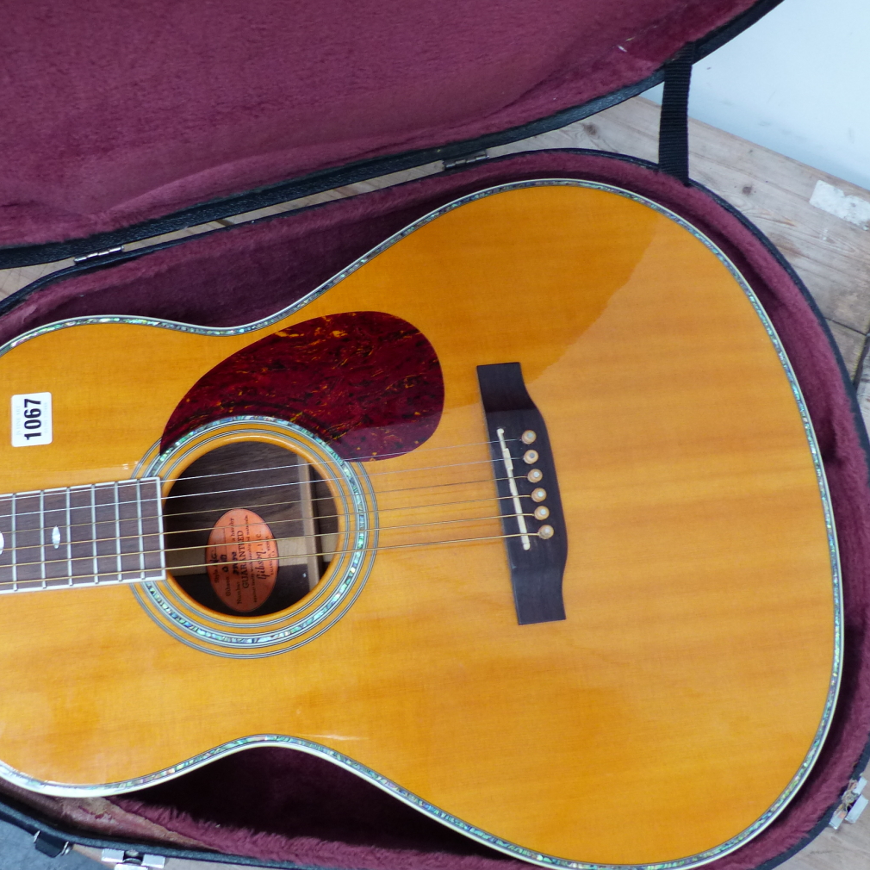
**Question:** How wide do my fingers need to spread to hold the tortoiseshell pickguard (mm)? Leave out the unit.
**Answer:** 79

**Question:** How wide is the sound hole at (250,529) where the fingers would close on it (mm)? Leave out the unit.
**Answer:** 101

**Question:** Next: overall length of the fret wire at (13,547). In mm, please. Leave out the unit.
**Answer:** 51

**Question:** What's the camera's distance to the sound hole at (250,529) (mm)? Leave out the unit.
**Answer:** 487

